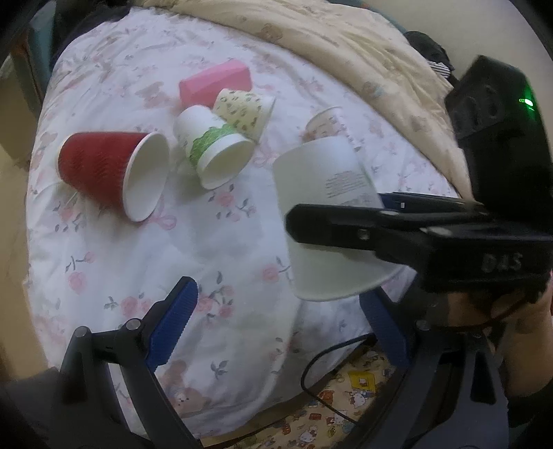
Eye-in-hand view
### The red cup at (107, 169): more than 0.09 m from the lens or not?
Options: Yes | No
Yes

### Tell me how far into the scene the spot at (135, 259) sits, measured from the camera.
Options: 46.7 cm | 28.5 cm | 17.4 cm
17.4 cm

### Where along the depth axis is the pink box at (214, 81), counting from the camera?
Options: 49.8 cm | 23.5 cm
23.5 cm

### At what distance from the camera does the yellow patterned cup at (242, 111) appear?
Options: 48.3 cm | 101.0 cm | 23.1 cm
23.1 cm

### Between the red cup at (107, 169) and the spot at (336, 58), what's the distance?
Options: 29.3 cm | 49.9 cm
49.9 cm

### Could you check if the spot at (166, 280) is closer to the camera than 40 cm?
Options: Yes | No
Yes

